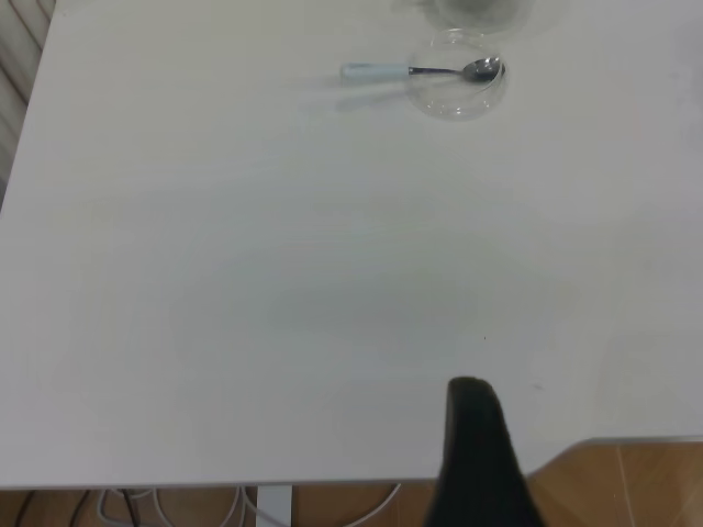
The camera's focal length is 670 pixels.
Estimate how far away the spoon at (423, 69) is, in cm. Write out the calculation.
Physical size ≈ 13.8 cm
Endpoints: (341, 69), (501, 69)
Size in pixels = 501 − 341 = 160 px
Depth = focal length × physical size / size in pixels = 670 × 13.8 / 160 = 57.8 cm
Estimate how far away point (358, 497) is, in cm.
118.5
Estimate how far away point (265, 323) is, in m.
0.492
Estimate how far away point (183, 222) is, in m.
0.531
